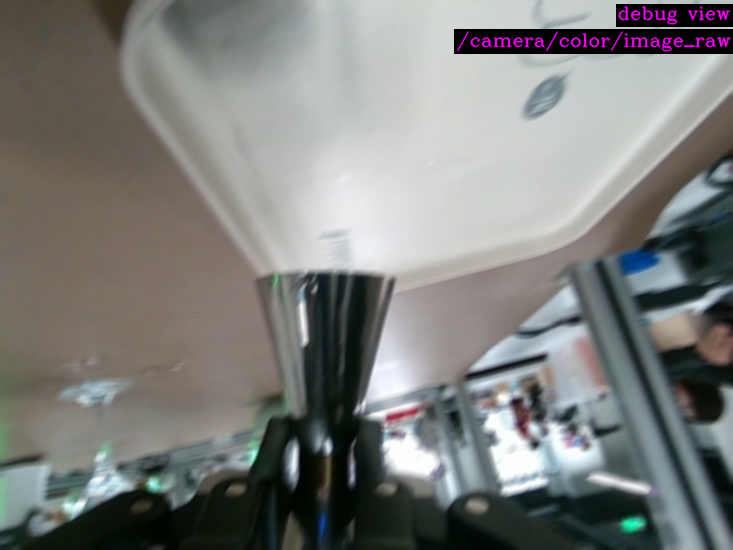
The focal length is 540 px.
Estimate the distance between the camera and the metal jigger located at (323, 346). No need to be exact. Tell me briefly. Somewhere near 14 cm.
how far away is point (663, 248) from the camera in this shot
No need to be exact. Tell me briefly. Estimated at 52 cm.
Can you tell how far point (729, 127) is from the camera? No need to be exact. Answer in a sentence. Its depth is about 30 cm.
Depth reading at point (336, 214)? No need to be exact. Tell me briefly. Estimated at 28 cm.
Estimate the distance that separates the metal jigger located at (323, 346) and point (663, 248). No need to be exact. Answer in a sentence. They're about 48 cm apart.
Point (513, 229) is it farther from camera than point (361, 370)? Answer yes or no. yes
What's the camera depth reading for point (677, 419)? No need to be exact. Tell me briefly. 46 cm.
